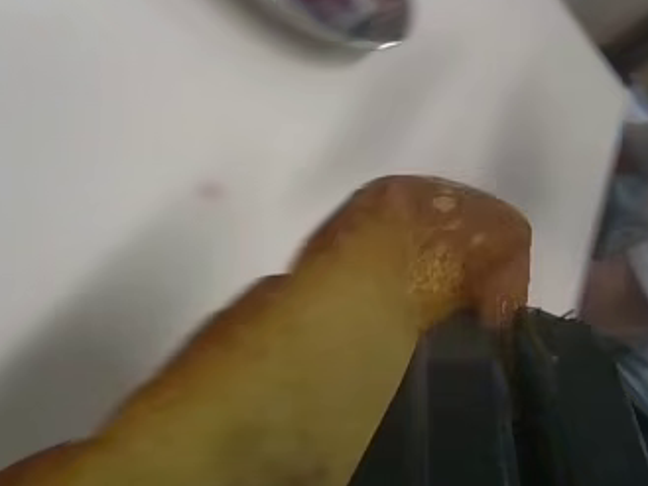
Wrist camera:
**Question:** Which one is farther, camera-wise: the point at (452, 300) or the point at (34, 359)? Tell me briefly.
**Answer:** The point at (34, 359) is the more distant one.

**Question:** Distance from the point at (34, 359) to the point at (446, 244)? Tell me briefly.
**Answer:** Around 11.2 cm, point to point.

**Question:** How far back from the lens is the point at (475, 148)? Tell me briefly.
**Answer:** I'd estimate 40.3 cm.

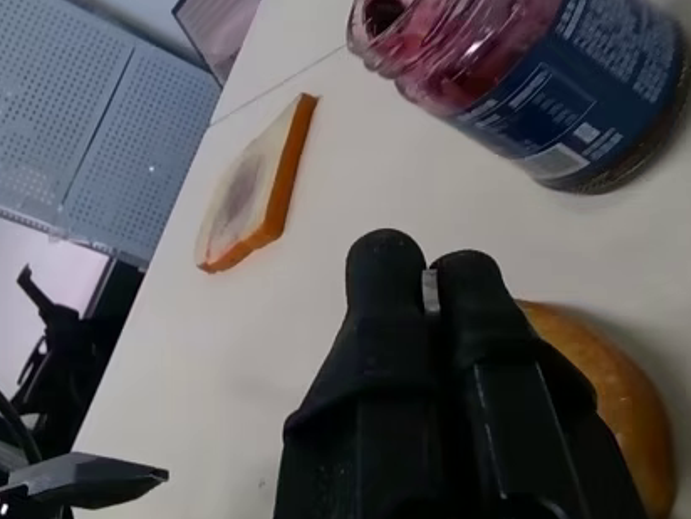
**Question:** Which one is farther, camera-wise: the point at (552, 247) or the point at (5, 12)? Tell me briefly.
**Answer:** The point at (5, 12) is the more distant one.

**Question:** Distance from the point at (5, 12) to the point at (104, 499)? Tell me briefly.
**Answer:** Around 146.3 cm, point to point.

**Question:** How far back from the lens is the point at (104, 499)? Tell me briefly.
**Answer:** I'd estimate 22.2 cm.

